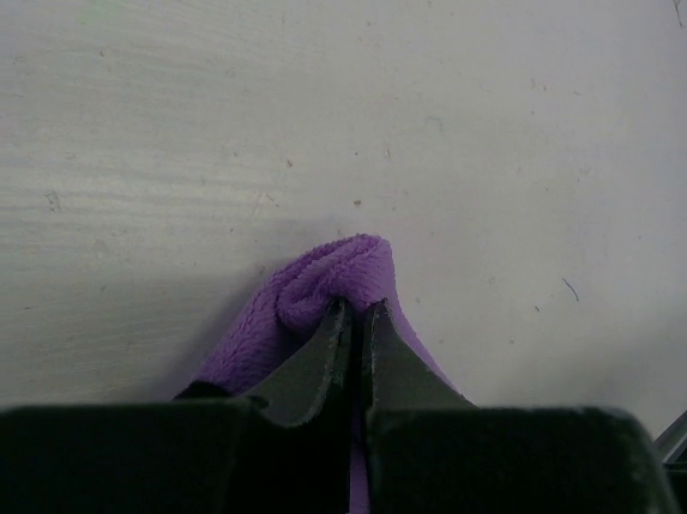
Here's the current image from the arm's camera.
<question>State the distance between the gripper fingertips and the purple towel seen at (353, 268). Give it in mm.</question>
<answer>15 mm</answer>
